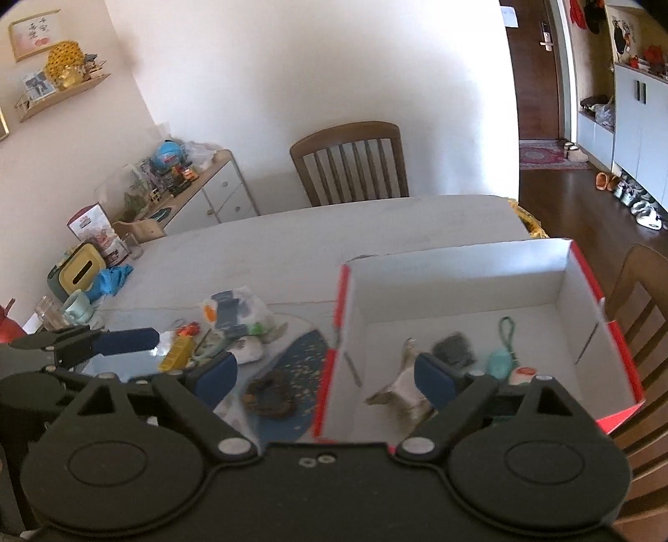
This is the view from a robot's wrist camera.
1. Compared with the point seen at <79, 271>, is the teal keychain seen at <499, 361> farther from the camera?
no
2. Identify whichever of the point at <409, 164> and the crumpled silver foil packet seen at <401, 388> lies farther from the camera.
the point at <409, 164>
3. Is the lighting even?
No, the back wall has a very bright, washed-out patch while the gripper in front is dark.
4. I need to know: is the red-and-white cardboard box seen at <459, 267> nearer the camera than the point at <538, 231> is?
yes
5. How far into the scene is the point at <456, 233>, counting from the camera, in cm?
50.9 centimetres
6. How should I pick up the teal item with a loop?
Grip it gently by its body or its loop and lift it straight up so it clears the box walls.
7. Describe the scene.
A black gripper reaches over a pale table holding a cluttered group of items and an open white box with red edges. Wooden slatted chairs stand around the table, with a cabinet and a small wall shelf to the left. In the background on the right, there is a dark door and an entryway with shoes on the floor.
